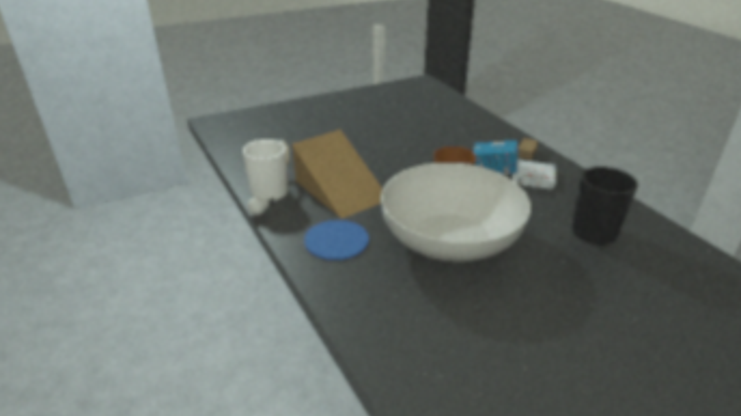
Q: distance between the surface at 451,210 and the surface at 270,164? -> 12.5 inches.
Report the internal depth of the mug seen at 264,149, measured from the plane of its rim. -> 3.1 inches.
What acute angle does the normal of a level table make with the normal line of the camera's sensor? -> 57 degrees.
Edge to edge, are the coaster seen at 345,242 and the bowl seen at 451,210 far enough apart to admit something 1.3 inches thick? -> Yes.
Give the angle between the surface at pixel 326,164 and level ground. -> 26 degrees.
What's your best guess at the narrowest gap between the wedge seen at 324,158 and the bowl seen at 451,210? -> 2.5 inches.
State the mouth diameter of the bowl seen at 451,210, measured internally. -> 8.8 inches.
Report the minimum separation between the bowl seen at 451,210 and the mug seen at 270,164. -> 7.8 inches.
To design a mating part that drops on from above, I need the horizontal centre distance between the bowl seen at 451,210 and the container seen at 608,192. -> 9.6 inches.
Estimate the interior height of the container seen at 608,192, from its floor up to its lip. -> 3.7 inches.
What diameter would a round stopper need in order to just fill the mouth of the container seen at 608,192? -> 3.0 inches.
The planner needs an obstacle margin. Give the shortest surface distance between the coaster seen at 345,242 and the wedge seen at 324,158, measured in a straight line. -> 0.5 inches.
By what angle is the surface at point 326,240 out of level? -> 0 degrees.
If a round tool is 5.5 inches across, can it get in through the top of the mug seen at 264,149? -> No.
